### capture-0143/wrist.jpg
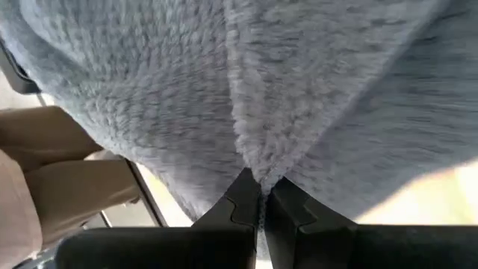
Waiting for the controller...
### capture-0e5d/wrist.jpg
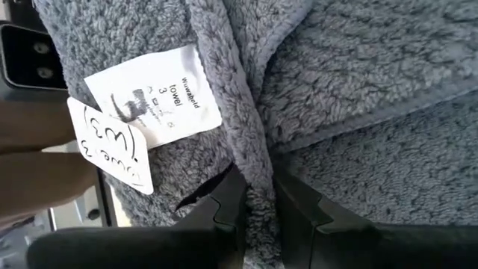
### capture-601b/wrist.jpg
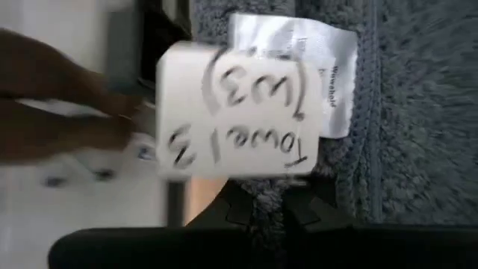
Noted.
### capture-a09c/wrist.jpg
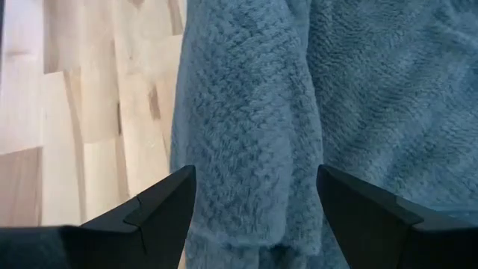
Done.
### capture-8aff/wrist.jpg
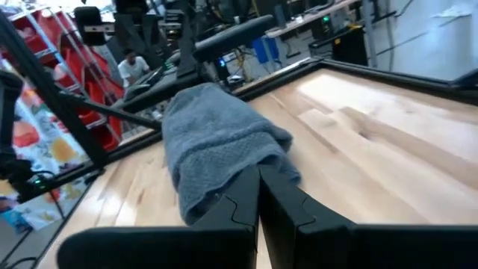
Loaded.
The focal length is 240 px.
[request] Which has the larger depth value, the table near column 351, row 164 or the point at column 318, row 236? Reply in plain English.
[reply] The more distant is the table near column 351, row 164.
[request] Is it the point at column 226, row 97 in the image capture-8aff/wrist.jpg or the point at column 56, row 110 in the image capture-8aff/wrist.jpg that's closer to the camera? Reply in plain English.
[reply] The point at column 226, row 97 in the image capture-8aff/wrist.jpg is the nearer one.
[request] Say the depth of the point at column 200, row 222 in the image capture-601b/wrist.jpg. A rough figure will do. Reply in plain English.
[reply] It's 58 mm away.
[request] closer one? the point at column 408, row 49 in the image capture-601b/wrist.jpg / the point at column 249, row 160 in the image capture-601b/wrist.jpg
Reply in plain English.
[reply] Should be the point at column 249, row 160 in the image capture-601b/wrist.jpg.
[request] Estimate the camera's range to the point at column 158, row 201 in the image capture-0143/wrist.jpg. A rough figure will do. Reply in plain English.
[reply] Looks like 231 mm.
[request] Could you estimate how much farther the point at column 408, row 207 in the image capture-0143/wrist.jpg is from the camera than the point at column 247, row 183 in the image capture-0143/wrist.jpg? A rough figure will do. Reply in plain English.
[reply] The point at column 408, row 207 in the image capture-0143/wrist.jpg is farther by 44 mm.
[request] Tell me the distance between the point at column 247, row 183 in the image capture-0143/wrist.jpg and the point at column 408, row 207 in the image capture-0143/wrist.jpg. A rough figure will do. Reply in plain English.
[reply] Just about 100 mm.
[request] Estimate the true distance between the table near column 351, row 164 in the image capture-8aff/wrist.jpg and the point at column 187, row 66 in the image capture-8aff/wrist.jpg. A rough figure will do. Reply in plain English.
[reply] approx 511 mm
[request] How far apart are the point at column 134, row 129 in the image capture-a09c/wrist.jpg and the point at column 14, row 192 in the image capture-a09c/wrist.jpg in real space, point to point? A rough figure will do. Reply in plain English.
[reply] Around 134 mm.
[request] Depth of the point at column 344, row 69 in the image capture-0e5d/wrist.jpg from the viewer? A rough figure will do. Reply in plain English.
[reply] Close to 99 mm.
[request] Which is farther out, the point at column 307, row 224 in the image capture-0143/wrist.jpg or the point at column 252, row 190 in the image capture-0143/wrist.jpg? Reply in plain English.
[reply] I think the point at column 252, row 190 in the image capture-0143/wrist.jpg.
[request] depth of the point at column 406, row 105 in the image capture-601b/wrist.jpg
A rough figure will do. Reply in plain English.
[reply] It's 110 mm away.
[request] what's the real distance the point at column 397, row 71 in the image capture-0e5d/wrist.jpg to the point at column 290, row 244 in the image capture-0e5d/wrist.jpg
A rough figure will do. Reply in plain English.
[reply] My estimate is 77 mm.
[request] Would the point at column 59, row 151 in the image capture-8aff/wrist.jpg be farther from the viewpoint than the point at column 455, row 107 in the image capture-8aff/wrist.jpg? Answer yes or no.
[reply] yes
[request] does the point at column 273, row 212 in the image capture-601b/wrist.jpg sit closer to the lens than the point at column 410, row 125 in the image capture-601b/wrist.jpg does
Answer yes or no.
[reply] yes
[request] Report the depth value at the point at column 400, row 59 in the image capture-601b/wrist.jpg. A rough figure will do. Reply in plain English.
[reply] 110 mm or so.
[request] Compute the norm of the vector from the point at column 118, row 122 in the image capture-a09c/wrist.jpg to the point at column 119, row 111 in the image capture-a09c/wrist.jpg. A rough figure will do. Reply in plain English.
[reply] About 13 mm, straight-line.
